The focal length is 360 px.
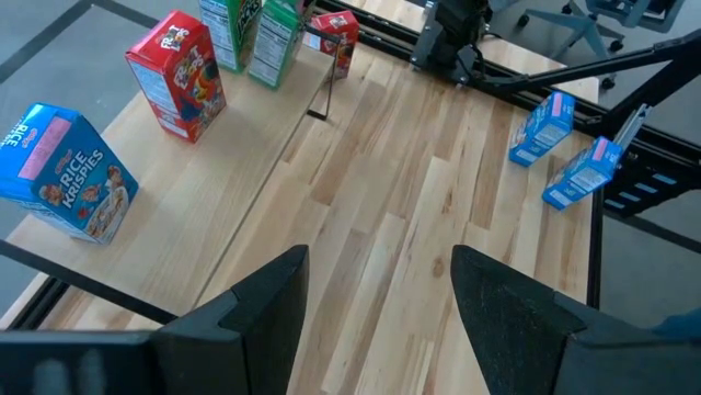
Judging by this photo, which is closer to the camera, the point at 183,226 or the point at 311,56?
the point at 183,226

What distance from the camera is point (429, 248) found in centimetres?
57.5

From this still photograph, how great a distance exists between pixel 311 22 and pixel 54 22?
1792 mm

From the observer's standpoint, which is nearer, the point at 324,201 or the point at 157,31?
the point at 157,31

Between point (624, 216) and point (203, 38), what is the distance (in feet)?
3.305

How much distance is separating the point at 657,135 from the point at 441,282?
597mm

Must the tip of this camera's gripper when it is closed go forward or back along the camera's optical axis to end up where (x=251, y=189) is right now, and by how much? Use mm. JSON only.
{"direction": "forward", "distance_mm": 301}

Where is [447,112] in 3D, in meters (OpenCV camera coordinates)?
(0.189, -0.175, 0.706)

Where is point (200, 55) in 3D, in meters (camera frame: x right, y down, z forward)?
(-0.155, -0.148, 0.360)

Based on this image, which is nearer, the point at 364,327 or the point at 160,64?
the point at 160,64

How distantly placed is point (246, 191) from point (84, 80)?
1640 mm

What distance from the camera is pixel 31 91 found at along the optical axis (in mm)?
1481

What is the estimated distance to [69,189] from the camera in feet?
0.954

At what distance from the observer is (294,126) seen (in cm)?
45.7

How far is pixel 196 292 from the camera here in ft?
1.163

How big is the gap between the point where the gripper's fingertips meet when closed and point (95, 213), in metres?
0.333

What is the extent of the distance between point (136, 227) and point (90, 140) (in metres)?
0.106

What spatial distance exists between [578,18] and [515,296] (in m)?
2.627

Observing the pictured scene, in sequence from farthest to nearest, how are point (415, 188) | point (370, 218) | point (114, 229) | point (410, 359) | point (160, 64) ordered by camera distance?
point (415, 188) → point (370, 218) → point (410, 359) → point (114, 229) → point (160, 64)

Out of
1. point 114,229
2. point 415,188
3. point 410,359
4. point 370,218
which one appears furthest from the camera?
point 415,188

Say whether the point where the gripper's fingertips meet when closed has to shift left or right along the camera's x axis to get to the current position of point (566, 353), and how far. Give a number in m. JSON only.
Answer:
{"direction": "right", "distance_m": 0.025}

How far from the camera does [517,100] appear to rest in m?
0.738

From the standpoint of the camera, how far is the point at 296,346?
91 millimetres

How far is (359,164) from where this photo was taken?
622 mm

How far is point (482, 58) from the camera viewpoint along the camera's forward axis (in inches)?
29.09

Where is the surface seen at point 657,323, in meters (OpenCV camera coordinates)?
(1.314, 0.527, 1.512)

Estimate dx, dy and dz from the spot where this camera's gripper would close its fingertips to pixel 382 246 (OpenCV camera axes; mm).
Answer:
(38, 53, 455)
